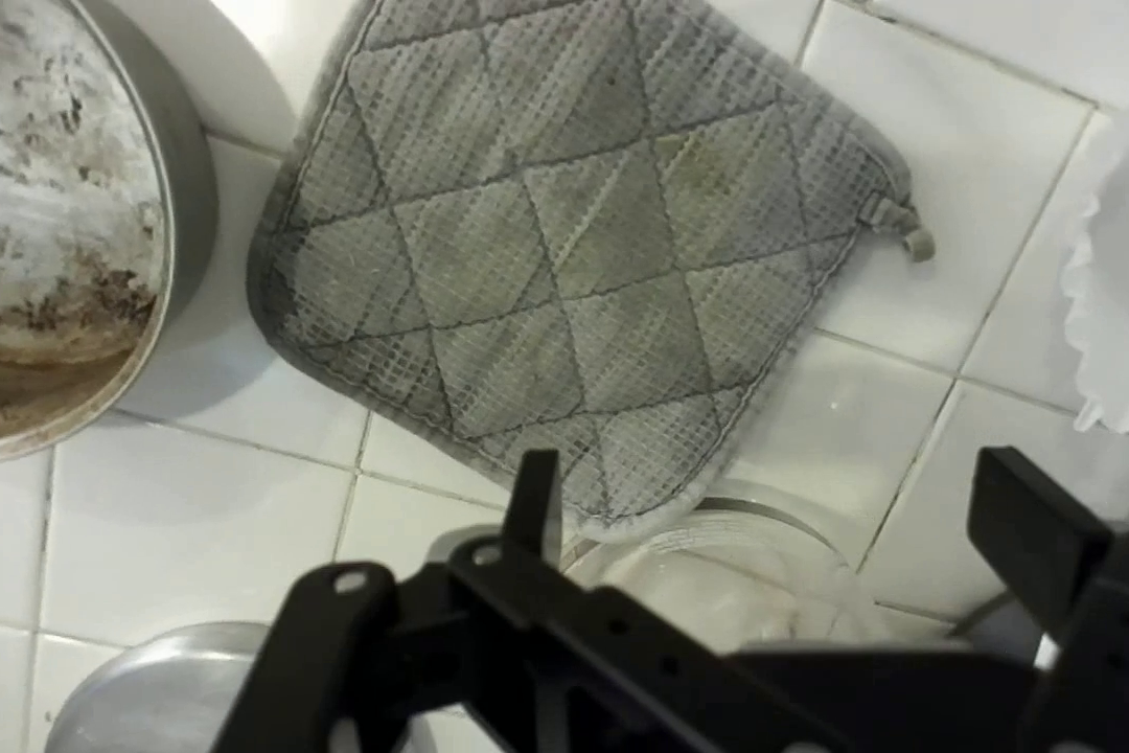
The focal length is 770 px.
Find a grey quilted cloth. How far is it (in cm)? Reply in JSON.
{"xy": [571, 241], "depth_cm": 28.4}
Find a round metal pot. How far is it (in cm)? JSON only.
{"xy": [53, 208], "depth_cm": 26.7}
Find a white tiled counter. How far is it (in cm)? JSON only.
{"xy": [215, 524], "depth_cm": 31.7}
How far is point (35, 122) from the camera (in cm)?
25.8
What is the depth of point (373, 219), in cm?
27.7
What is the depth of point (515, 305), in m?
0.29
